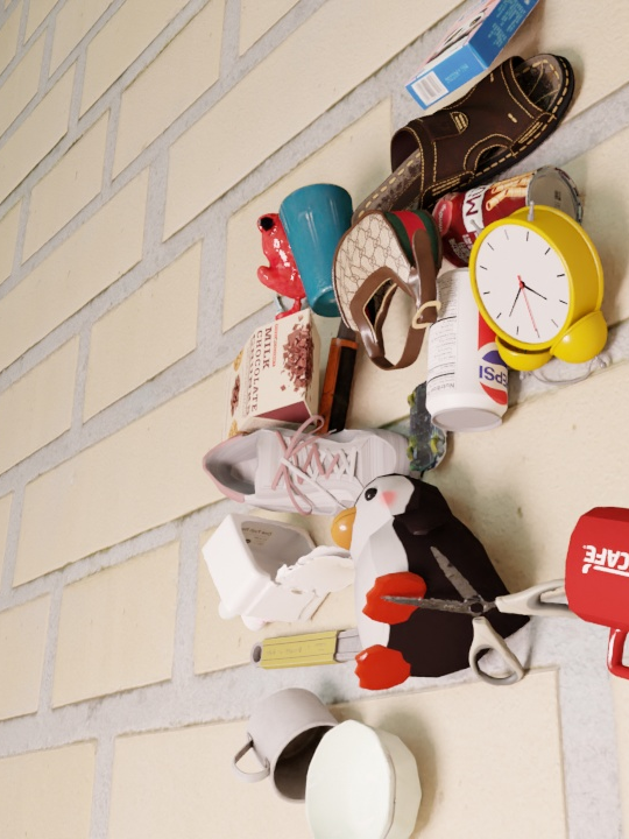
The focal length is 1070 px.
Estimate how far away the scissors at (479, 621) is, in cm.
80.6
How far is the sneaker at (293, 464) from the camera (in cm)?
103.6
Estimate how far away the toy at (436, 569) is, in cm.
90.3
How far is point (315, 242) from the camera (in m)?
1.051
